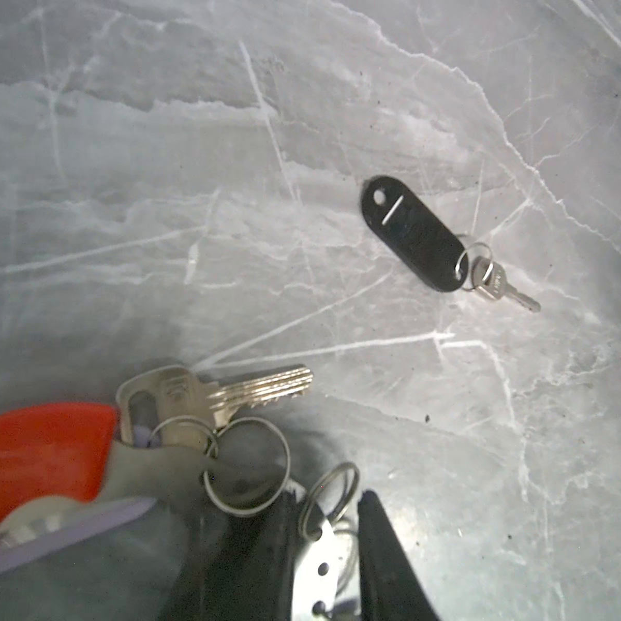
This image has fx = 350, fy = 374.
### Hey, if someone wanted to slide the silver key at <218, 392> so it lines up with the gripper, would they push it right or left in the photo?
right

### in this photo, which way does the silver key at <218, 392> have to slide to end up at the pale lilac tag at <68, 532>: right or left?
left

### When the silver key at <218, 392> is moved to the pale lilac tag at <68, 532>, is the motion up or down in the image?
down

